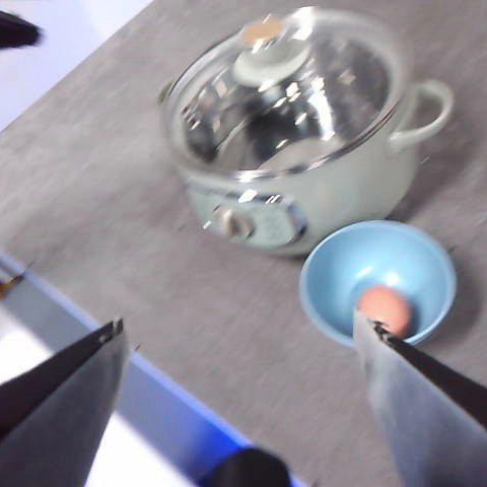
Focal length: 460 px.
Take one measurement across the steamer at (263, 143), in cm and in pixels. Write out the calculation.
Physical size: about 21.9 cm
Edges: (183, 180), (411, 76)
Size in the image = sqrt((411 - 183)^2 + (180 - 76)^2) = 251 px
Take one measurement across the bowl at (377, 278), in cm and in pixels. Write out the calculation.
Physical size: about 12.6 cm
Edges: (299, 288), (457, 278)
Size in the image = sqrt((457 - 299)^2 + (288 - 278)^2) = 158 px
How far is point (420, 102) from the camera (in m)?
0.40
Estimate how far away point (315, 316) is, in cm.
38.6
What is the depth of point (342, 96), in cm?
49.0
